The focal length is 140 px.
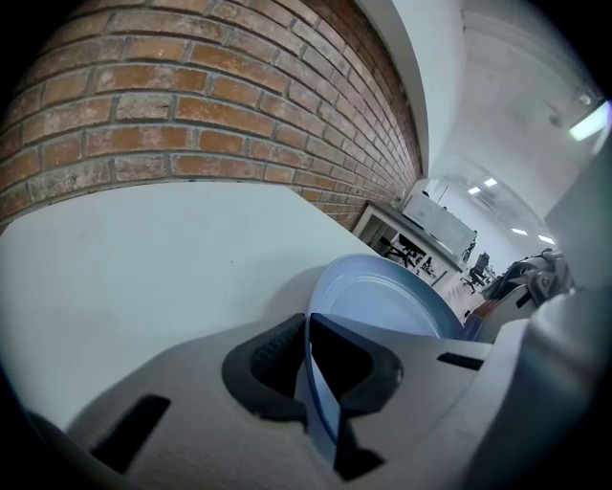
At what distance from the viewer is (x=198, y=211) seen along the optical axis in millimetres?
199

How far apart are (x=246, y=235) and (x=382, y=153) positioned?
37.29 inches

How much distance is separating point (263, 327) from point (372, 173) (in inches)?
38.77

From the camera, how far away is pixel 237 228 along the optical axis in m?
0.20

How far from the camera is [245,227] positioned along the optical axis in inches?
8.38

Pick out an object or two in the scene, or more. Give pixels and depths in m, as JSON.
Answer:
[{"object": "blue plate", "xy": [382, 306], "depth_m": 0.176}]

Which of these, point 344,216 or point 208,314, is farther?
point 344,216

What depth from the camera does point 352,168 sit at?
0.65m

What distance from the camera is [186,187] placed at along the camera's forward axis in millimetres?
246

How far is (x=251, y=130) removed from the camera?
0.934 ft

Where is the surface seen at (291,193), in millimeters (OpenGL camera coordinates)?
(-45, 153, -417)

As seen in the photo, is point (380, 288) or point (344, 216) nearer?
point (380, 288)

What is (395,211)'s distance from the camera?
44.35 inches

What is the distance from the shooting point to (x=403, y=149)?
35.54 inches

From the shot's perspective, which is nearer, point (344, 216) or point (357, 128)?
point (357, 128)

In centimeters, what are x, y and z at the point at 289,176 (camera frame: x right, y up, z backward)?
(-5.6, 22.7, -45.1)

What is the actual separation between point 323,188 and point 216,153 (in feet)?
1.45

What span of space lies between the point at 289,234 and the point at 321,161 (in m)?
0.41
